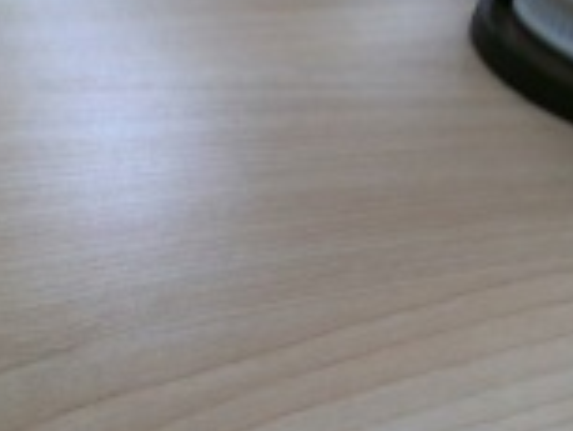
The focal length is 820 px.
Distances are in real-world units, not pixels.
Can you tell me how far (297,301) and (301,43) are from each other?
0.397ft

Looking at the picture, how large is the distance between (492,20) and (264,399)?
0.596ft

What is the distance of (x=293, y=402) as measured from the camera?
0.507 feet

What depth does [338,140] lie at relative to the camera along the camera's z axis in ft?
0.754

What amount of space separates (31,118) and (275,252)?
75 mm

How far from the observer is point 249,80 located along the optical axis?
0.805ft

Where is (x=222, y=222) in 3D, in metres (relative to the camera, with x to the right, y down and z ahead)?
(-0.015, 0.002, 0.192)

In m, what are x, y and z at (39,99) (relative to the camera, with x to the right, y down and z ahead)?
(-0.067, -0.031, 0.217)

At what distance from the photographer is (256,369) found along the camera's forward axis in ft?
0.522

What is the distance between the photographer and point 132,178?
199 millimetres

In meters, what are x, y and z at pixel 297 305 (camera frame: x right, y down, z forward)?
(0.002, 0.020, 0.175)

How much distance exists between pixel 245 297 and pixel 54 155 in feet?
0.209

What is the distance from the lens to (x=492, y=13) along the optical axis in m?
0.290

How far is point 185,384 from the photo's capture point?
0.153 meters

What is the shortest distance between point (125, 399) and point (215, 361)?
2.0 cm

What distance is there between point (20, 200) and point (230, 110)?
0.231 ft

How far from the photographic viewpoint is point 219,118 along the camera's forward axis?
22.7cm

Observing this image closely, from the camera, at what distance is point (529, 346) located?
18.0 cm
